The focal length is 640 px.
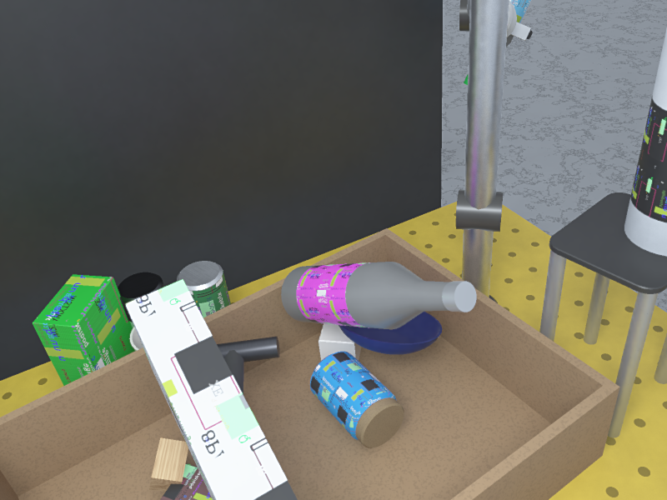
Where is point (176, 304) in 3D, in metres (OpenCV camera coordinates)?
(-0.146, 0.051, 0.595)

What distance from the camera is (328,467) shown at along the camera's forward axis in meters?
0.774

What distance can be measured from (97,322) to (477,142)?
1.721 feet

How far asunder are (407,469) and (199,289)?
36.5cm

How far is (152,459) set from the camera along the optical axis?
80.8 centimetres

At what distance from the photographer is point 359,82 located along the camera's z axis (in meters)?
1.167

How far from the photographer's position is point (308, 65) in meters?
1.101

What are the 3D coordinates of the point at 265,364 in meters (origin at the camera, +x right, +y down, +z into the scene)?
(-0.098, 0.165, 0.922)

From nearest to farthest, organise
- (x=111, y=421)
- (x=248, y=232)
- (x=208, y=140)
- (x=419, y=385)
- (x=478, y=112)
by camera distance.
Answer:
1. (x=478, y=112)
2. (x=111, y=421)
3. (x=419, y=385)
4. (x=208, y=140)
5. (x=248, y=232)

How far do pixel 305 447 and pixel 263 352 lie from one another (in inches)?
5.20

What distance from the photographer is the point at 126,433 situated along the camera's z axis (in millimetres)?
836

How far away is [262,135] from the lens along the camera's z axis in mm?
1125

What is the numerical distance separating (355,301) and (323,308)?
0.071 metres

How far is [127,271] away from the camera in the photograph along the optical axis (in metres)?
1.132

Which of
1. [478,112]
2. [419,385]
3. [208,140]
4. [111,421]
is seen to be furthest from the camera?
[208,140]

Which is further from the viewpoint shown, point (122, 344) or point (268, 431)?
point (122, 344)

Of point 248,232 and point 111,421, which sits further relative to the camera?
point 248,232

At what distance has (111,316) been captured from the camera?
85.2cm

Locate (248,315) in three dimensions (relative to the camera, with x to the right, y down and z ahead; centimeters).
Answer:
(-11.5, 8.8, 86.5)

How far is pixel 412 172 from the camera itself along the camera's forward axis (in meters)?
1.337

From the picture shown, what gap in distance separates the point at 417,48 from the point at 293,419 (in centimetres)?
72.1

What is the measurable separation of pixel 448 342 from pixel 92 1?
27.31 inches
